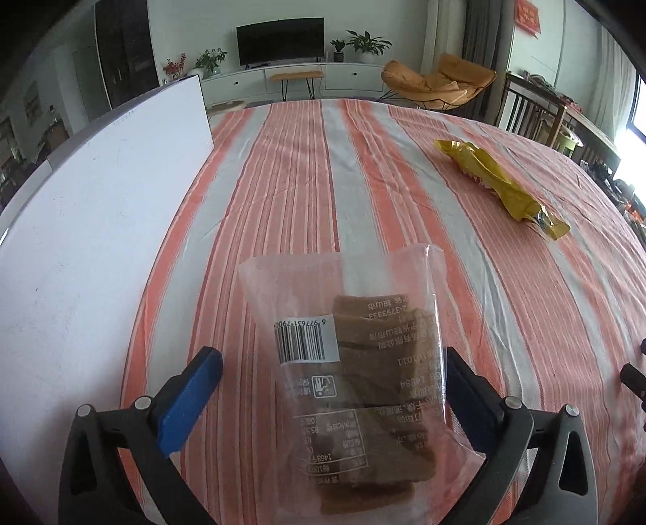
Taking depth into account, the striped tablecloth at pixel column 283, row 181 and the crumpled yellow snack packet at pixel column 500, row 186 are 20 cm apart.
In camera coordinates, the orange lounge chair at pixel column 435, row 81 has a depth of 122 cm.
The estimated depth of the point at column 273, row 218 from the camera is 17 cm.
